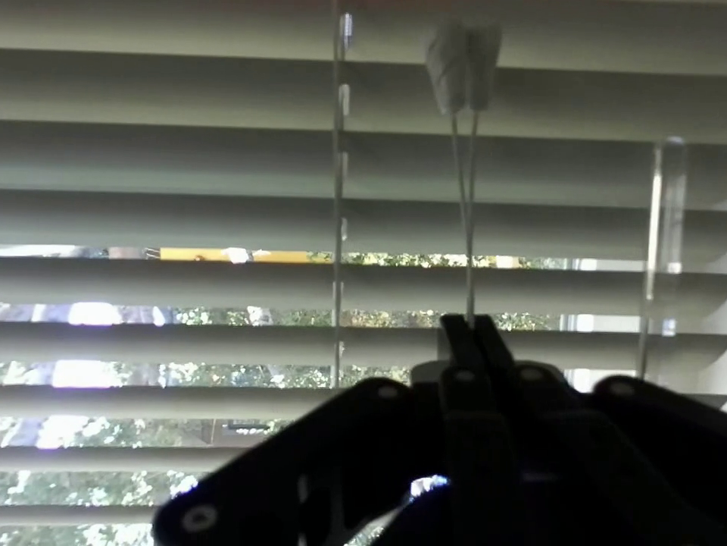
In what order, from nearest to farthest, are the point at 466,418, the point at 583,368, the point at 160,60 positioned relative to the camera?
the point at 466,418 → the point at 160,60 → the point at 583,368

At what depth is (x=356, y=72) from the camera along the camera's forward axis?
0.162 m

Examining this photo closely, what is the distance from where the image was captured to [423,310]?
0.180 metres

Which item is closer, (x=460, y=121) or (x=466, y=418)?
(x=466, y=418)

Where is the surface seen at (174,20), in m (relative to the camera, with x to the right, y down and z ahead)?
(-0.054, -0.073, 0.161)

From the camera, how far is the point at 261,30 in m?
0.162

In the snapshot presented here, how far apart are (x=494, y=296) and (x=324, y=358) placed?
5.9 cm

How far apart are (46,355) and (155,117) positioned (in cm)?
8.3

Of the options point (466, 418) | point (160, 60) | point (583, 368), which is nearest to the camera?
point (466, 418)

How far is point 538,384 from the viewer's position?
0.123 meters

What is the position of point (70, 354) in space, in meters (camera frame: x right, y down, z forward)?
(-0.094, 0.026, 0.178)

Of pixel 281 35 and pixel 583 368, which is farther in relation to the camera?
pixel 583 368

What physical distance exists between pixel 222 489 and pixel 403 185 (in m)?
0.107

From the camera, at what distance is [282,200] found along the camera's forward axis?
6.71 inches

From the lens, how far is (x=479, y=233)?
0.575 feet

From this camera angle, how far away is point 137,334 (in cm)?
17.9

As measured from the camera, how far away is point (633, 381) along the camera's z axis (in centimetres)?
12.0

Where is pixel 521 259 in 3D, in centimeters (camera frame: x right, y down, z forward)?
(5.1, -0.4, 17.8)

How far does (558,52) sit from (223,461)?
168 millimetres

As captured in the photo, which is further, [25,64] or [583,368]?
[583,368]

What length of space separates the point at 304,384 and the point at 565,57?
5.15 inches

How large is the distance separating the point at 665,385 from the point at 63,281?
20.2 centimetres

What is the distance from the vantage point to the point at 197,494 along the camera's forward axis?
0.295 ft
